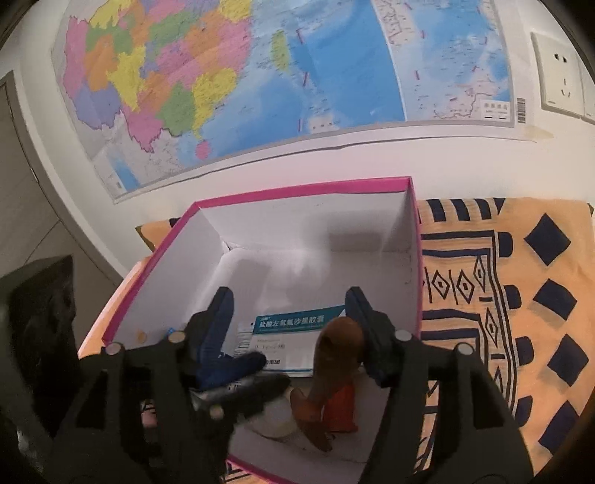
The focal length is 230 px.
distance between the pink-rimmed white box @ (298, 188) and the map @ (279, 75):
12.8 centimeters
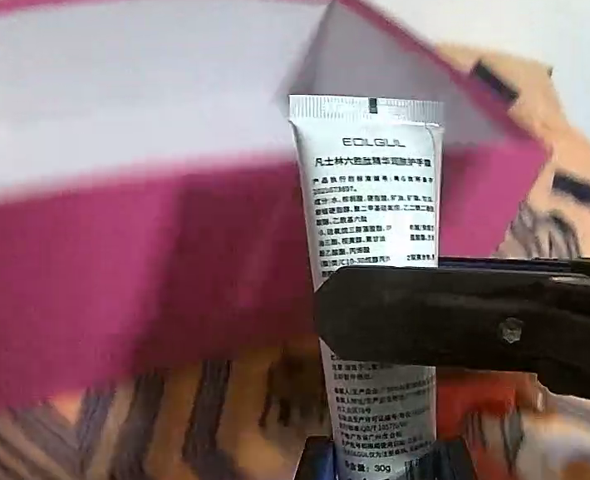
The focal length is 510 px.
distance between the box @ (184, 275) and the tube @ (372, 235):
9.7 centimeters
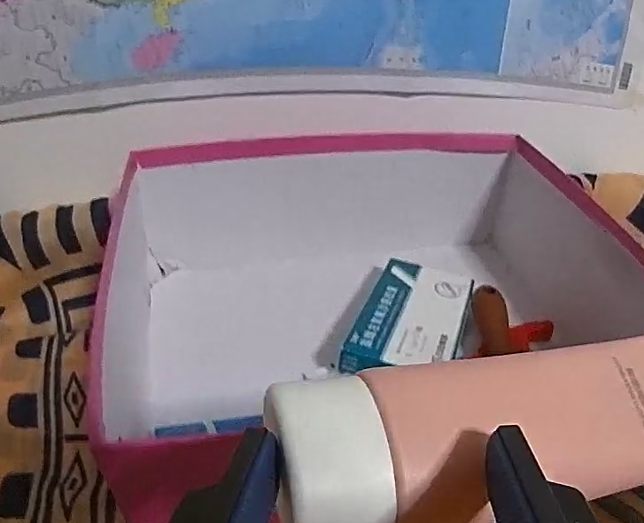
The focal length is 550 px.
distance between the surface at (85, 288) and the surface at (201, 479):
26.7 centimeters
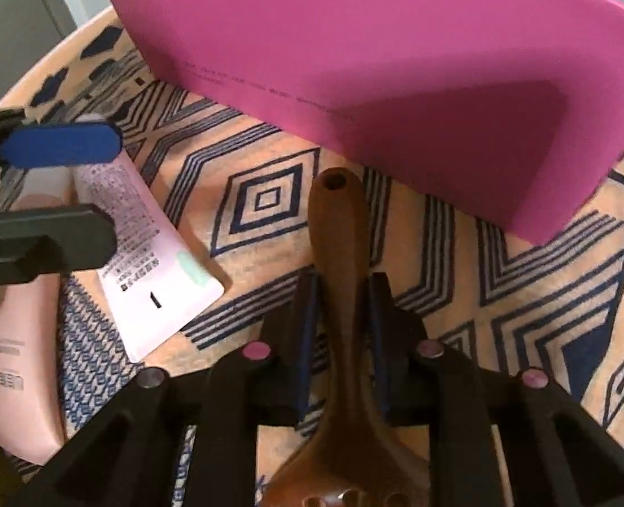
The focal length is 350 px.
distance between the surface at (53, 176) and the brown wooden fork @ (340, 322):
18.4 centimeters
